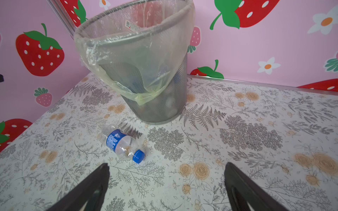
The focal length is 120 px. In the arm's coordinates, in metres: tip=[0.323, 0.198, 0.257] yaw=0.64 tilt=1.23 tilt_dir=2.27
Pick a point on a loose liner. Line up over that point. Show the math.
Loose liner: pixel (146, 73)
Where the gripper would land: (183, 204)
Gap right in the image ~ -0.038 m
Gap up in the image ~ 0.160 m
Image right, in the arm's axes = (cos(yaw), sin(yaw)) = (cos(0.64), sin(0.64)) = (0.802, 0.597)
Image up, in the arm's axes = (-sin(yaw), cos(yaw)) = (-0.597, 0.802)
Move = gap right * image right + gap up * image up = -0.038 * (0.802, 0.597) + 0.160 * (-0.597, 0.802) = (-0.126, 0.106) m
Goal = tip + move = (0.323, 0.198) + (-0.126, 0.106) = (0.197, 0.304) m
Length of the move = sqrt((-0.126)**2 + 0.106**2) = 0.165 m
Lined up before moving (within 0.02 m)? 0.165 >= 0.02, so no
